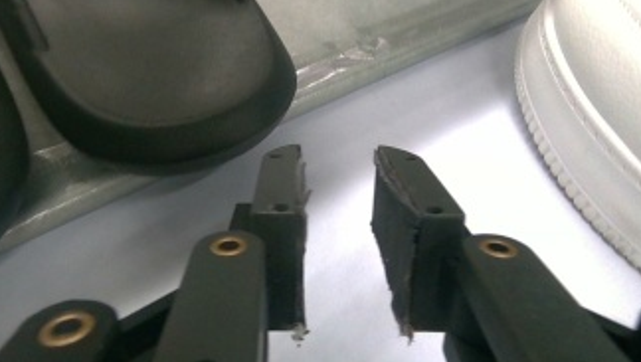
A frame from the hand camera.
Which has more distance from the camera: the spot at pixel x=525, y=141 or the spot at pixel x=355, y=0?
spot at pixel x=355, y=0

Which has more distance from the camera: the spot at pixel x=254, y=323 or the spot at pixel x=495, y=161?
spot at pixel x=495, y=161

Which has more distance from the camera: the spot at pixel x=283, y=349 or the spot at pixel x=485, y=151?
spot at pixel x=485, y=151

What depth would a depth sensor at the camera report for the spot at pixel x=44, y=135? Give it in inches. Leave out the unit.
6.3

